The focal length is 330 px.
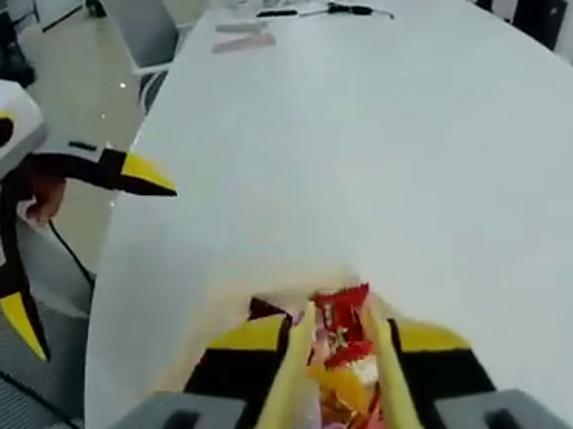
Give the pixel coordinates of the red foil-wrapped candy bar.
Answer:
(345, 331)

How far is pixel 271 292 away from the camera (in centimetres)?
27.0

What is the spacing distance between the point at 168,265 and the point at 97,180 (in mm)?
116

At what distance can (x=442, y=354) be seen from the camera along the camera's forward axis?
0.251ft

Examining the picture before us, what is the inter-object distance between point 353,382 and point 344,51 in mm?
628

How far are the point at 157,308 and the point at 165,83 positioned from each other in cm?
45.1

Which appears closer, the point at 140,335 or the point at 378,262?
the point at 140,335

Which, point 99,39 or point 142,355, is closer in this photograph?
point 142,355

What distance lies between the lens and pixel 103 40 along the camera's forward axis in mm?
3322

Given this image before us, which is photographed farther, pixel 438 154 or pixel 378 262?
pixel 438 154

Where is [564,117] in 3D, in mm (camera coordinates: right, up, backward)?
(561, 187, -458)

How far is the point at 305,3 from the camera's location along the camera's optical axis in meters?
0.89

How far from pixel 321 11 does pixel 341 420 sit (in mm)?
991

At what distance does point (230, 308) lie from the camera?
0.27 m

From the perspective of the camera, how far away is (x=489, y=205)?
335 mm

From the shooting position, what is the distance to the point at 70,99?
2.35 meters

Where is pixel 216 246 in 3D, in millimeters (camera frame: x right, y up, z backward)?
(-71, -33, -324)

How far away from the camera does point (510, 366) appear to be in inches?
8.45
